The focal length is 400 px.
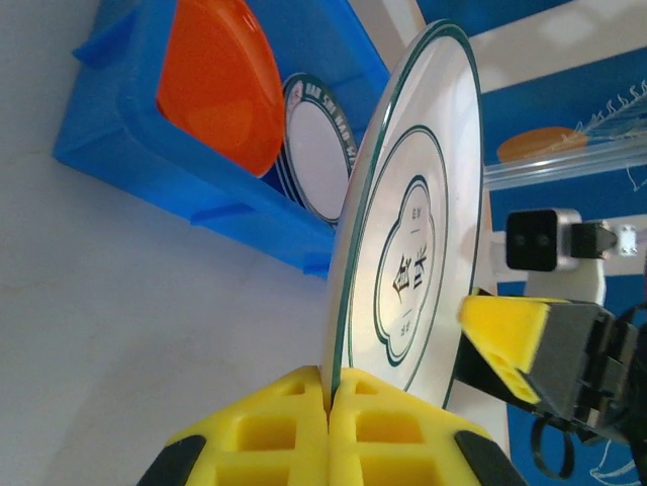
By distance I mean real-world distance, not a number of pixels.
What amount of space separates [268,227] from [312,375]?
21.4 cm

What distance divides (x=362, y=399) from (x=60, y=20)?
280 mm

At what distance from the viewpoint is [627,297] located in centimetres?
70.4

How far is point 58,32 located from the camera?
0.232 metres

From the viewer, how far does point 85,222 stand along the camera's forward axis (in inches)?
9.21

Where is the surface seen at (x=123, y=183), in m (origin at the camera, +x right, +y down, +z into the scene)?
(-0.124, -0.036, 0.244)

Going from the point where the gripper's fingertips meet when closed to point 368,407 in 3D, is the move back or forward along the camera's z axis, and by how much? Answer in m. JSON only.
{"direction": "back", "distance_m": 0.022}

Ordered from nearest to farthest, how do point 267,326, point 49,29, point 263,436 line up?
point 263,436 < point 49,29 < point 267,326

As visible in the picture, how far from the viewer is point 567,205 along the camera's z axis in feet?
2.612

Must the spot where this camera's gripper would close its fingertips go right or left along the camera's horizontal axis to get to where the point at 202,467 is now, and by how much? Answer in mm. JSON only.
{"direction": "left", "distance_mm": 19}

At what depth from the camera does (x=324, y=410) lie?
71 mm

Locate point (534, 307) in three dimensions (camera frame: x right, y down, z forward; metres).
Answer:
(0.100, 0.031, 0.188)

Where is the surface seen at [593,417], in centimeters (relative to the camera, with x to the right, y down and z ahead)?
(14.3, 9.2, 20.8)

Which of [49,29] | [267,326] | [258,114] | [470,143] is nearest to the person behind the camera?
[470,143]

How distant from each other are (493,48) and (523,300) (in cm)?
49.3

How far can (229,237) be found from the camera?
13.23 inches

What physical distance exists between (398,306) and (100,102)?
0.566 feet

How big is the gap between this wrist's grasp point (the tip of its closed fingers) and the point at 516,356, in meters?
0.127

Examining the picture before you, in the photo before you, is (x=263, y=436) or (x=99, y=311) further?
(x=99, y=311)

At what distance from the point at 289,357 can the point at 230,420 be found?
33.3 centimetres

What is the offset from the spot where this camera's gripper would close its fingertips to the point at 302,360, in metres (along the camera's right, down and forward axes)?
(-0.023, 0.086, 0.314)

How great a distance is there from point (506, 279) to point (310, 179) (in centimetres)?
57.1

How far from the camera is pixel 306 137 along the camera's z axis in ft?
1.398

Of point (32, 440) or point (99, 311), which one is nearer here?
point (32, 440)

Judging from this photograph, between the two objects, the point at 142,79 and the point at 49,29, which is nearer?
the point at 142,79

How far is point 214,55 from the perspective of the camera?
11.80 inches

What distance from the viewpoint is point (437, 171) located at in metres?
0.170
